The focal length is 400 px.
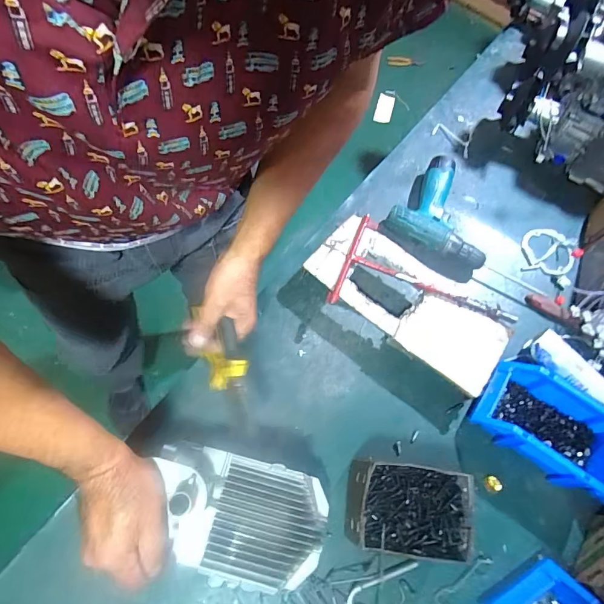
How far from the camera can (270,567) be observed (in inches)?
16.51

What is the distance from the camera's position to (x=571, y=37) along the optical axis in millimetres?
671

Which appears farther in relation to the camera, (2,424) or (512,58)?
(512,58)

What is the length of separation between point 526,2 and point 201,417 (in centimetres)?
117.5

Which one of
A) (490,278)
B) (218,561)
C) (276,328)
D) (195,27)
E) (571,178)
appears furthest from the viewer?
(571,178)

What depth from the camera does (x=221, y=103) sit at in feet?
0.833

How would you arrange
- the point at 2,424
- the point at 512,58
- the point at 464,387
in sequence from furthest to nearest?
the point at 512,58 > the point at 464,387 > the point at 2,424

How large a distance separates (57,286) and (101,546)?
424mm

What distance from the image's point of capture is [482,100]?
92.3 cm

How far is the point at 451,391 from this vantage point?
2.117 ft

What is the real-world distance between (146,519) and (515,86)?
0.960m

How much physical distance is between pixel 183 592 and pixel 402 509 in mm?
293

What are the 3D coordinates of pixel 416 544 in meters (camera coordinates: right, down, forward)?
(0.136, 0.289, 0.475)

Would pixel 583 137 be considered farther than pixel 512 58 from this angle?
No

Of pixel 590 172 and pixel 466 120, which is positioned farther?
pixel 466 120

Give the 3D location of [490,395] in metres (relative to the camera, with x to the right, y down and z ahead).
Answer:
(0.287, 0.143, 0.609)

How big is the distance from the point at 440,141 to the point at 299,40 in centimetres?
72.2

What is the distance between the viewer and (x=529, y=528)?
565mm

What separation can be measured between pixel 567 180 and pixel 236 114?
2.681ft

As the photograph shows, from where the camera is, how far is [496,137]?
89.1 centimetres

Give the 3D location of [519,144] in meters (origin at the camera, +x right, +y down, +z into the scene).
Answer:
(0.468, -0.338, 0.860)

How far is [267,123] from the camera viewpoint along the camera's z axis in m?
0.283

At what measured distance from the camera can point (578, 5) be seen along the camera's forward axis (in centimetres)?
76.1
